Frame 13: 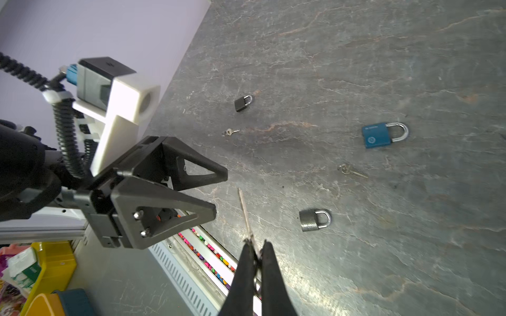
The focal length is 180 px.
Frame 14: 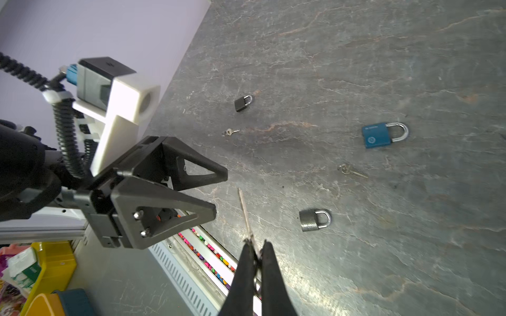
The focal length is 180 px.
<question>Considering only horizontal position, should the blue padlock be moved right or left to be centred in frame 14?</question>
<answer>Left</answer>
